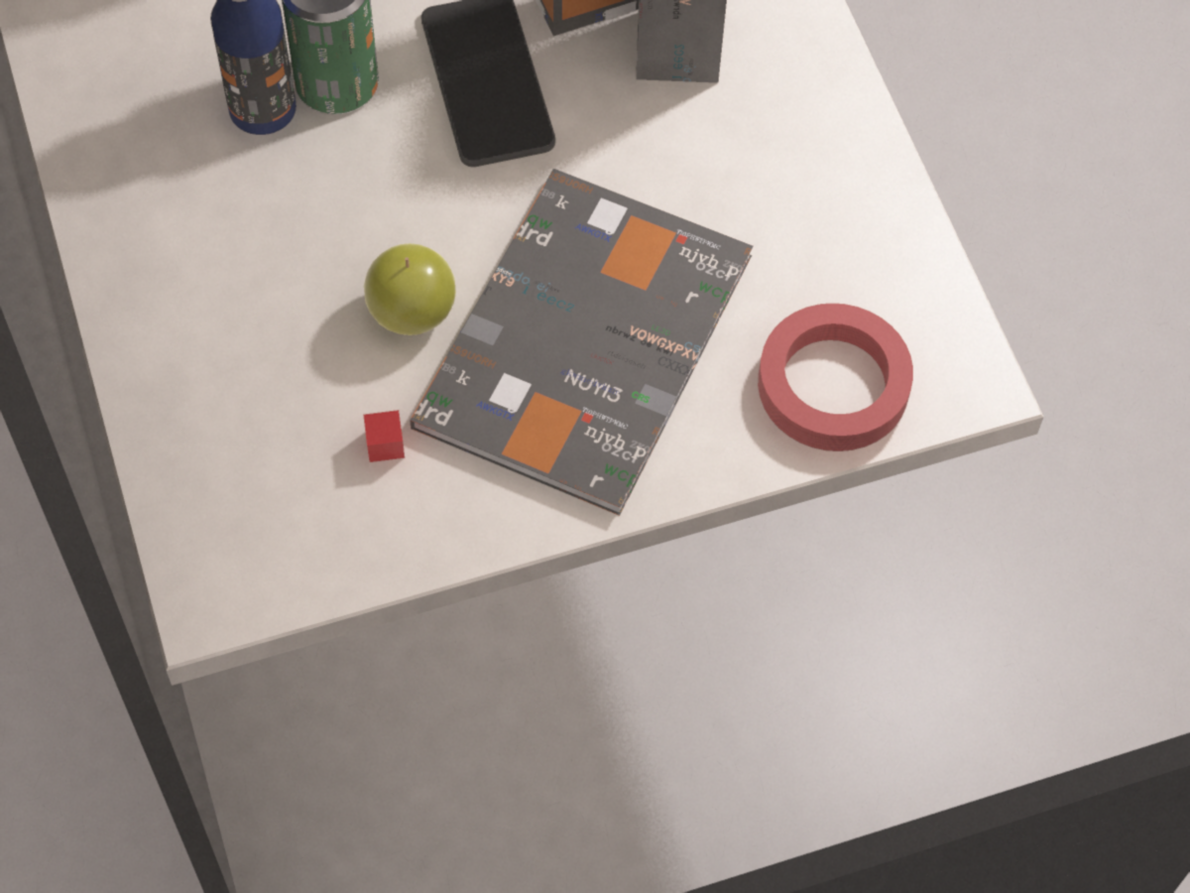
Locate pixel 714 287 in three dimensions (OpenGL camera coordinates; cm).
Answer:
(8.9, 11.9, -174.9)

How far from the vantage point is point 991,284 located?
2498 millimetres

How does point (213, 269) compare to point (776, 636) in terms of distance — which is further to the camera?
point (776, 636)

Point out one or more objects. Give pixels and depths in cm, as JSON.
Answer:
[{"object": "block", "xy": [384, 436], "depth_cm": 167.1}, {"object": "book", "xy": [583, 340], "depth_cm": 172.5}]

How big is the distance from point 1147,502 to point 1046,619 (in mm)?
174

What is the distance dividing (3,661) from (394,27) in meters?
0.789

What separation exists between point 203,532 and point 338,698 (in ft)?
2.059

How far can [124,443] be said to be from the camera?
5.560ft

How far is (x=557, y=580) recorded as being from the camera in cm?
232.4

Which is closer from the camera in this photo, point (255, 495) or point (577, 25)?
point (255, 495)

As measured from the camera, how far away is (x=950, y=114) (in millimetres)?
2603

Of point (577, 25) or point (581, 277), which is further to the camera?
point (577, 25)

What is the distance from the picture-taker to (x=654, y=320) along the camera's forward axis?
1.734 m

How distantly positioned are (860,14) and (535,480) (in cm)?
116.1

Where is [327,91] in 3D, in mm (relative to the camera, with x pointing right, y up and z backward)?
(-205, 273, -1805)

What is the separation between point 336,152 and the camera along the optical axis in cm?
181.9

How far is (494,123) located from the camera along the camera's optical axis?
5.985 feet

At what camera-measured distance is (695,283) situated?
1.751 meters
